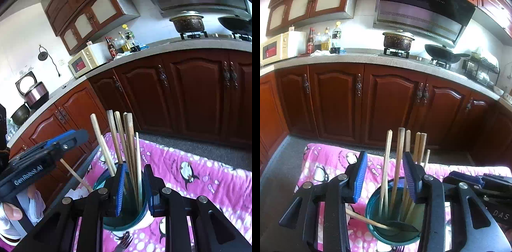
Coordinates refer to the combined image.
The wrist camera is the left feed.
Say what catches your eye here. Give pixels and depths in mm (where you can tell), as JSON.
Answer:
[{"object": "rice cooker", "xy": [34, 93], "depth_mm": 817}, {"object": "fork", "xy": [124, 242]}]

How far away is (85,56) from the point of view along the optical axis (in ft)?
3.746

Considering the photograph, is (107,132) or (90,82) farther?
(107,132)

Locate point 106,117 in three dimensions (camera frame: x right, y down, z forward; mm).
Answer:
(-224, -99, 1378)

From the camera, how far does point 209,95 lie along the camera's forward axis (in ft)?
1.892

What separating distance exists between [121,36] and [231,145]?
1.384m

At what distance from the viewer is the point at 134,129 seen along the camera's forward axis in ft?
4.176

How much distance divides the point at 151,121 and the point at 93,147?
0.688m

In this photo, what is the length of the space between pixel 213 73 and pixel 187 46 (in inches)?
8.03

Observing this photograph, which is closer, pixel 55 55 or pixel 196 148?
pixel 196 148

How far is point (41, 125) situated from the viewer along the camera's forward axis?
0.845 m

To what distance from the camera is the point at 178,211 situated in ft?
0.164

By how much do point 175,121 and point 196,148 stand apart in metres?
0.305

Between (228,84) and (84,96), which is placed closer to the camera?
(228,84)

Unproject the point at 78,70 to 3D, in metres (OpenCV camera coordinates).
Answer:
(-0.615, -0.738, 1.354)

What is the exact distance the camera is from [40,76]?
45.19 inches

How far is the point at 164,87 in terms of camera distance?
0.749m

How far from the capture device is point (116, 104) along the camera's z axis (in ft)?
3.813
